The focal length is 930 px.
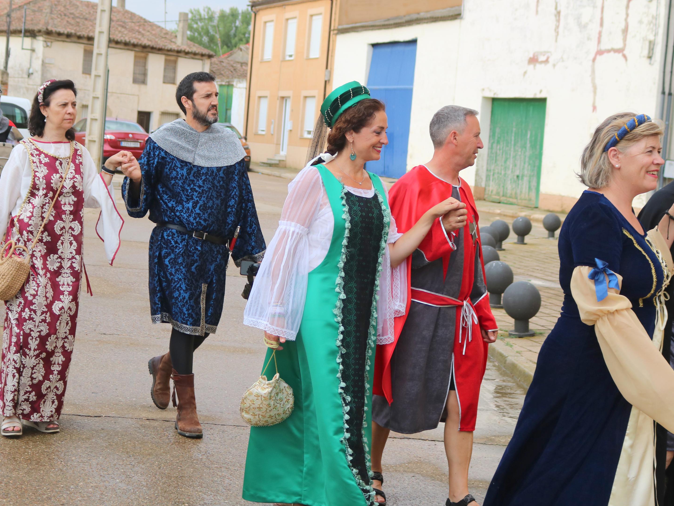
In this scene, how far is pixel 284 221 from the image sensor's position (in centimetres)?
398

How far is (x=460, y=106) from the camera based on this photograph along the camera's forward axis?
14.1 ft

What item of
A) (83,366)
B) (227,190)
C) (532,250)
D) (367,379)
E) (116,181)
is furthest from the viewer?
(116,181)

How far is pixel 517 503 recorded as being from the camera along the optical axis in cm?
351

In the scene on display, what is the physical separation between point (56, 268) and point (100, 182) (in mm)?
570

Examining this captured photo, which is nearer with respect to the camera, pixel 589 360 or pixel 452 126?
pixel 589 360

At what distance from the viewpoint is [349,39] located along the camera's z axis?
114ft

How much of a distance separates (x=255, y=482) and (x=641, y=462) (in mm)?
1615

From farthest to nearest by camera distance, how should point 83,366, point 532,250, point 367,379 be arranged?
point 532,250 > point 83,366 > point 367,379

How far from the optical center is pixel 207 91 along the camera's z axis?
5166mm

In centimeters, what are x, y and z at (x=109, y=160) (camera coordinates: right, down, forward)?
(-118, -48, 476)

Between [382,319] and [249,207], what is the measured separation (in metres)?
1.42

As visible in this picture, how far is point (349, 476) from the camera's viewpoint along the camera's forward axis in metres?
3.85

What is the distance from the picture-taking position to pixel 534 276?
12295mm

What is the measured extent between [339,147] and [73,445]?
85.2 inches

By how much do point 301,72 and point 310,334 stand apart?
116 ft

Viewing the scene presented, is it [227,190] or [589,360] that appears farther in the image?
[227,190]

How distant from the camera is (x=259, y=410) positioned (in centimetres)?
387

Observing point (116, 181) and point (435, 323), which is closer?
point (435, 323)

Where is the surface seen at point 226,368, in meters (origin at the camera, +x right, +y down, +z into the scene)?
(-0.82, 0.86, 6.88)

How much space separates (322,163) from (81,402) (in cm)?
252

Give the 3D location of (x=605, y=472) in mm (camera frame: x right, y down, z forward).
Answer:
(963, 787, 3393)

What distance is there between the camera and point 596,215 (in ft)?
10.9
